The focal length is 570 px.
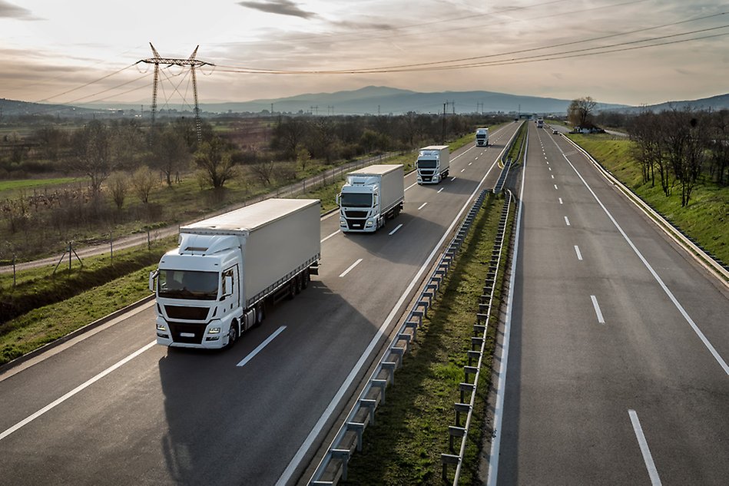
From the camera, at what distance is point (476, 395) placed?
13.2 metres

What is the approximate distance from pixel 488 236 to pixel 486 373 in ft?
56.7

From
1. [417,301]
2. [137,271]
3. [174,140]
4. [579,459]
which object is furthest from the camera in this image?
[174,140]

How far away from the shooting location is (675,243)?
30125 mm

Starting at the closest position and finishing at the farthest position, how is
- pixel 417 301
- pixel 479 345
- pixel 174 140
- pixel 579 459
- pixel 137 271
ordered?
pixel 579 459, pixel 479 345, pixel 417 301, pixel 137 271, pixel 174 140

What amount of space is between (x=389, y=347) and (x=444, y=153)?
40.0 m

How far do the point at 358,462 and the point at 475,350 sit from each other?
21.2 feet

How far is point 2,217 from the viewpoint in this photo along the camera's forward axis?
43.3 m

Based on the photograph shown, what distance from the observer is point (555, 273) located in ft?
79.5

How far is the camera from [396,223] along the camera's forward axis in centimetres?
3572

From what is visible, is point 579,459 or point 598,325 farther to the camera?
point 598,325

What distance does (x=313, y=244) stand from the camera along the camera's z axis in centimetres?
2244

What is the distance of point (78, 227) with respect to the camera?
135 ft

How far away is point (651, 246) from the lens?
29344mm

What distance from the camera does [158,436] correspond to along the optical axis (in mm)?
11797

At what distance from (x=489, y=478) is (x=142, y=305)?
14798 mm

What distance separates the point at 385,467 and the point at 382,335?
23.3 ft

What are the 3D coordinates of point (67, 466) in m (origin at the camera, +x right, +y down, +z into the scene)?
(-5.59, 4.20, 10.70)

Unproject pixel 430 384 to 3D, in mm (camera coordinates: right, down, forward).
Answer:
(1609, 3442, 13859)

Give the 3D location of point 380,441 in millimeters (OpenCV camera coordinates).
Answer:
(321, 3954, 11312)

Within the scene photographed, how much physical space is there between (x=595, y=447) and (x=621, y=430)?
1076 millimetres

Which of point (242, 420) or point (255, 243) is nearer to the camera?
point (242, 420)

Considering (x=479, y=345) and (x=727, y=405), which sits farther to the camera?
(x=479, y=345)
